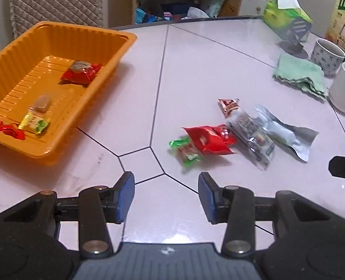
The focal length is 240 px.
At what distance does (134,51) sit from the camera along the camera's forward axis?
46.8cm

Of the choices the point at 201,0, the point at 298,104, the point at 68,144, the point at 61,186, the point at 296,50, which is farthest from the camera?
the point at 201,0

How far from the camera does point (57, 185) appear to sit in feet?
0.87

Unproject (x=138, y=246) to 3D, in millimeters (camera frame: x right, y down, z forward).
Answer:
(-9, 30, 63)

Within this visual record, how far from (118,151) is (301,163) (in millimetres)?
267

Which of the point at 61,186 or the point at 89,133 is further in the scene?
the point at 89,133

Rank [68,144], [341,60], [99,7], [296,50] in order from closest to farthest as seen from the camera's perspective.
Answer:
1. [68,144]
2. [341,60]
3. [296,50]
4. [99,7]

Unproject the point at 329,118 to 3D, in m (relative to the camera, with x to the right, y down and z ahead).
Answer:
(0.308, -0.034, 0.406)

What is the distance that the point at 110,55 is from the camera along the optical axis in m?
0.40

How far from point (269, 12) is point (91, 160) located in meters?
0.67

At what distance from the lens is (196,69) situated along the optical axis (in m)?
0.45

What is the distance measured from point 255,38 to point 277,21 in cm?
11.8

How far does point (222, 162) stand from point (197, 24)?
432mm

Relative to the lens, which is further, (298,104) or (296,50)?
(296,50)

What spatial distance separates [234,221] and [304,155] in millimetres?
318

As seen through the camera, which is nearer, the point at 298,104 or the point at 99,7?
the point at 298,104

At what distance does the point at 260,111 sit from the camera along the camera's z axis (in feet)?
1.16

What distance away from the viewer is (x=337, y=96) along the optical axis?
41.1 cm

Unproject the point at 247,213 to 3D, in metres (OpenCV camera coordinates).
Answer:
(0.026, 0.026, 0.081)

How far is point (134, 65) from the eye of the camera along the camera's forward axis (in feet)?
1.43

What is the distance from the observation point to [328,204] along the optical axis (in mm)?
287

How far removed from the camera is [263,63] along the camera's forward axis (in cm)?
50.1

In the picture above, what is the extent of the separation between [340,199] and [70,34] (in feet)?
1.75
